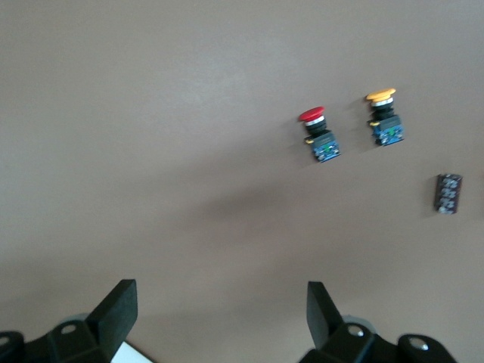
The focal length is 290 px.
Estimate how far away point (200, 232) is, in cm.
48.6
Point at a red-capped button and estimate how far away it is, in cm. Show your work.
Location: (314, 113)
Endpoints: (299, 119), (324, 109)
Apparent size = √((324 - 299)² + (119 - 109)²) = 27 px
True size ≈ 3.7 cm
Depth = focal length × true size / apparent size = 290 × 3.7 / 27 = 39.7 cm
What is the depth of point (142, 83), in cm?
43.1
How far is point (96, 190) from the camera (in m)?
0.463
